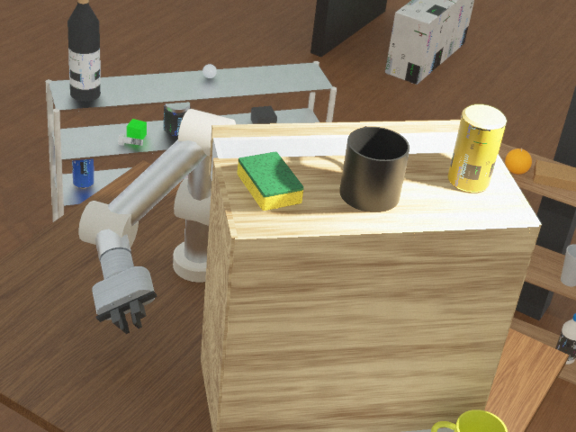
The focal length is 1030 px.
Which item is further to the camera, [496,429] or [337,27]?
[337,27]

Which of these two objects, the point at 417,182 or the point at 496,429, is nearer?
the point at 417,182

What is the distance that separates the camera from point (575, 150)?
308.9cm

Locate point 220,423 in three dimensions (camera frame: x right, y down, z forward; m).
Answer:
(-0.110, 0.334, 1.662)

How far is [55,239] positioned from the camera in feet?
6.838

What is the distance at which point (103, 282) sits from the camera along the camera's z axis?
1783mm

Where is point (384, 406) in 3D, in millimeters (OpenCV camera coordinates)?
(161, 316, 1713)

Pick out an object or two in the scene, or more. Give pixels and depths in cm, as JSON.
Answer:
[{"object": "mug", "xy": [373, 175], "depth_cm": 147.9}, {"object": "can", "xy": [476, 148], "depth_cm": 153.1}]

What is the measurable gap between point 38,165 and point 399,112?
1558 millimetres

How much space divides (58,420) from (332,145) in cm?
64.6

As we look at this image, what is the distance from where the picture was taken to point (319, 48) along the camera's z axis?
478.7 cm

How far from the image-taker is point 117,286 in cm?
176.9

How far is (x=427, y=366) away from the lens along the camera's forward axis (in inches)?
65.88

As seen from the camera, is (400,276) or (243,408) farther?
(243,408)

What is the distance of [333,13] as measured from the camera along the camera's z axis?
472.9 centimetres

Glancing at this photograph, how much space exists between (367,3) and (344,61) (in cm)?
41.0

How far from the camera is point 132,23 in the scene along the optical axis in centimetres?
490.0

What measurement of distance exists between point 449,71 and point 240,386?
344.1 cm
